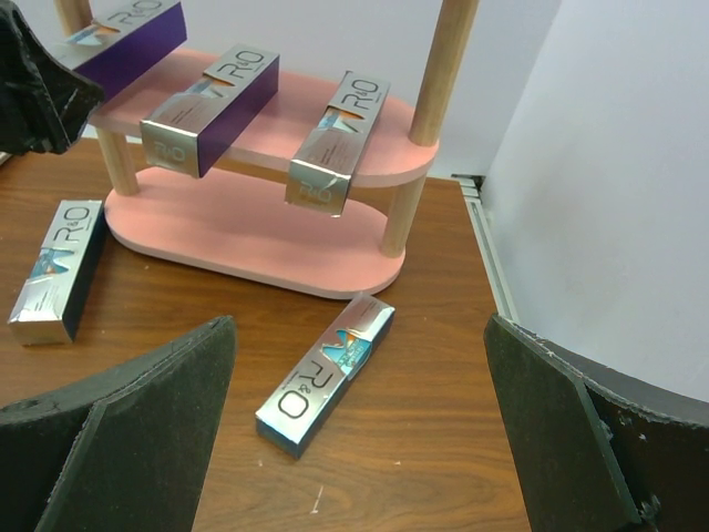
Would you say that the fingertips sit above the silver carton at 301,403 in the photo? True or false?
True
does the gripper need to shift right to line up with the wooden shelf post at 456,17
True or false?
True
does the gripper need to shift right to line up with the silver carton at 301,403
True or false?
False
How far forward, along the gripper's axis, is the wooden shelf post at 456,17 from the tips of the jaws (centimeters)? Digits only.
30.5
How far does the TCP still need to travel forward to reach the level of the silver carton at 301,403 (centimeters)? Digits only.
8.2
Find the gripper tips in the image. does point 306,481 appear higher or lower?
Lower
